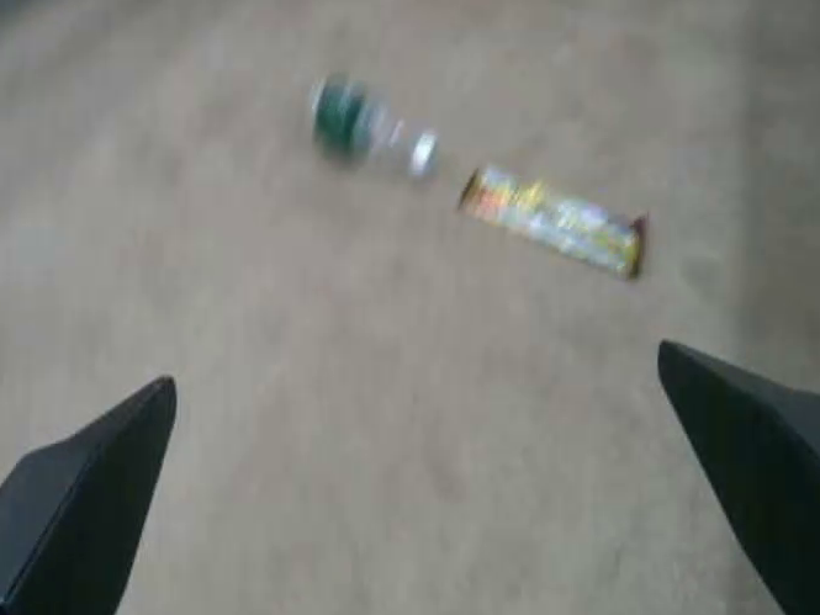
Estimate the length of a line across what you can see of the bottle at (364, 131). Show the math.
Actual size ~ 15.9 cm
Opposite edges: (311, 97), (429, 174)
Size in pixels = sqrt((429 - 311)**2 + (174 - 97)**2) = 141 px
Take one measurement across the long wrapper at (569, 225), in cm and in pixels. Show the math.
Actual size ~ 20.4 cm
Opposite edges: (464, 191), (642, 249)
Size in pixels = sqrt((642 - 464)**2 + (249 - 191)**2) = 187 px
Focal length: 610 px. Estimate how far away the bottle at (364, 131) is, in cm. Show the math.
Distance from the camera = focal length * actual size / size in pixels = 610 * 15.9 / 141 = 68.8 cm
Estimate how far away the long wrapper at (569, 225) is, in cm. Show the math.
Distance from the camera = focal length * actual size / size in pixels = 610 * 20.4 / 187 = 66.5 cm
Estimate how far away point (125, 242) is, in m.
0.663
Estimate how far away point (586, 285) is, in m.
0.634
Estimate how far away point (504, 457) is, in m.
0.511
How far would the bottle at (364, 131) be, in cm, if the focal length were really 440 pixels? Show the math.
Distance from the camera = focal length * actual size / size in pixels = 440 * 15.9 / 141 = 49.6 cm
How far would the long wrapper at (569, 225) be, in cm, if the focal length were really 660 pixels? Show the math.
Distance from the camera = focal length * actual size / size in pixels = 660 * 20.4 / 187 = 72.0 cm
